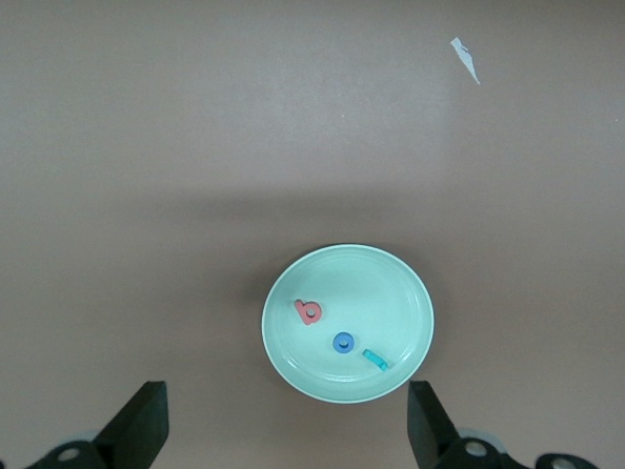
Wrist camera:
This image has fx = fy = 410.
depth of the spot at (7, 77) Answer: Roughly 42.9 cm.
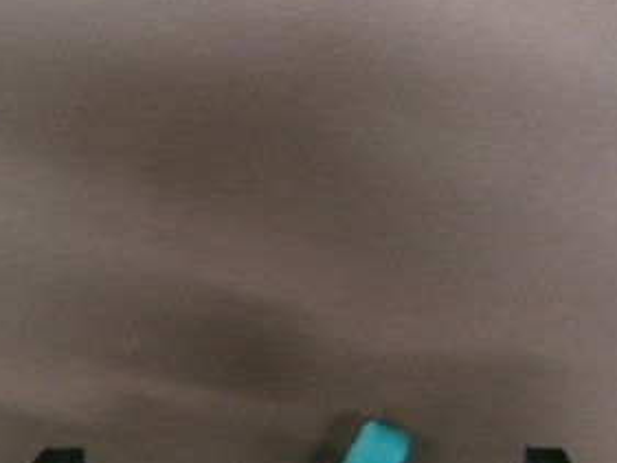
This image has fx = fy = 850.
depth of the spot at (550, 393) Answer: Roughly 19.6 cm.
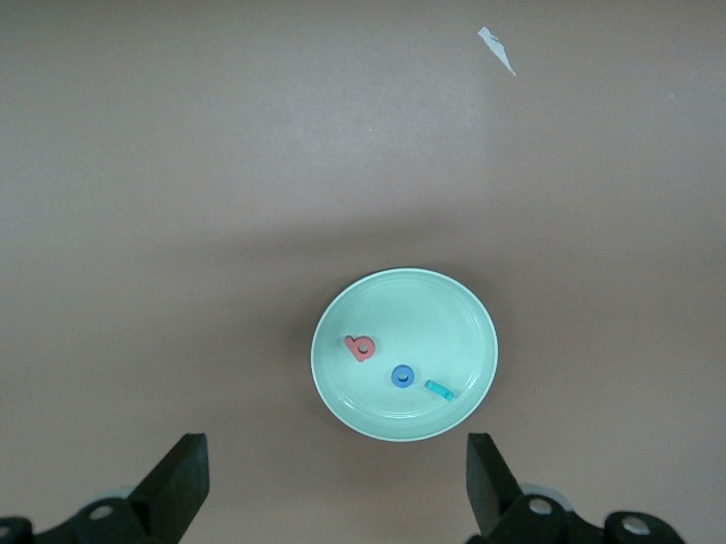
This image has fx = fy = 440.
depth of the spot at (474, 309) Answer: Roughly 46.0 cm.
